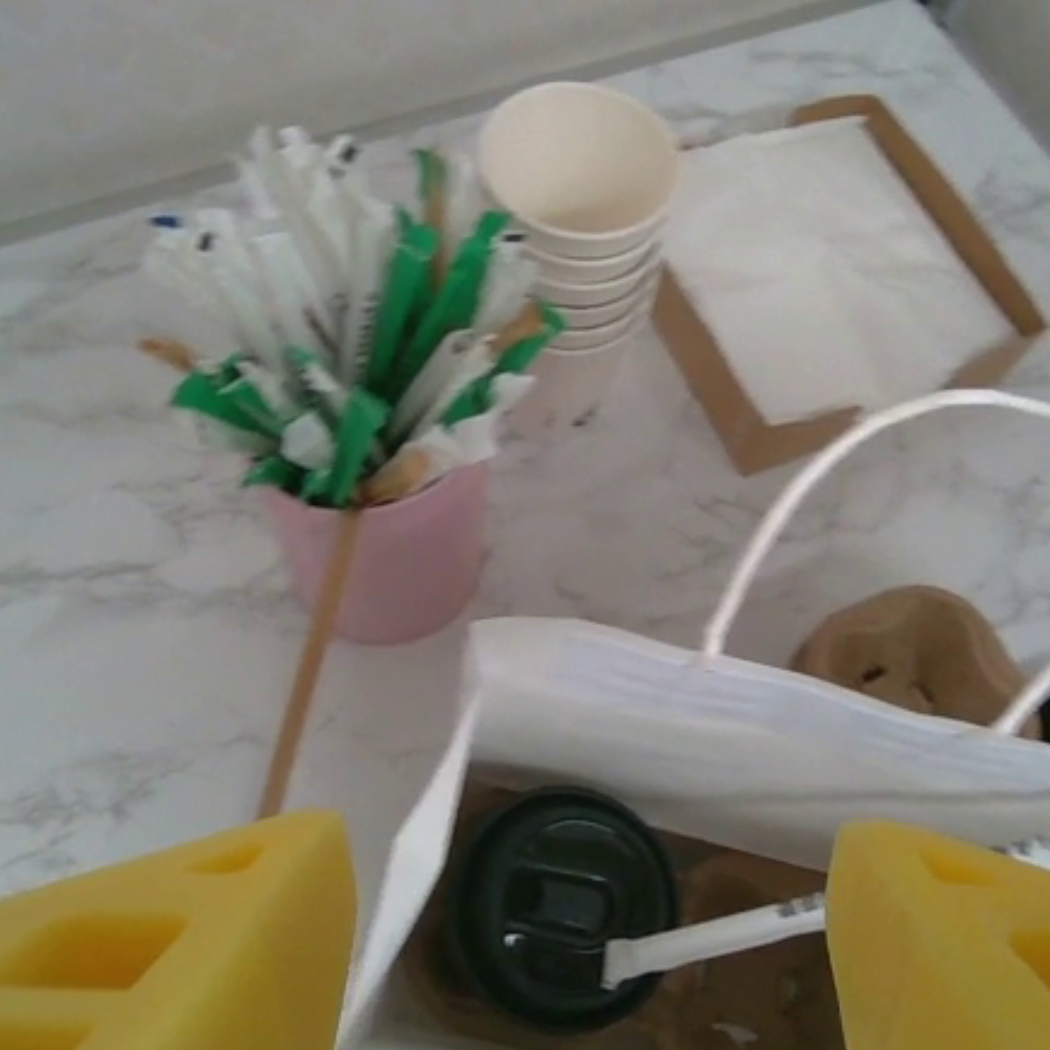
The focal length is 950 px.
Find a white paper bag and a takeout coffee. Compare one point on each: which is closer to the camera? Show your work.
White paper bag: at (782, 758), depth ≈ 28.9 cm
Takeout coffee: at (552, 903), depth ≈ 33.7 cm
Depths: 28.9 < 33.7
Answer: white paper bag
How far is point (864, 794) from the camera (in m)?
0.303
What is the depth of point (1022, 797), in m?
0.273
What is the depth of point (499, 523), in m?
0.538
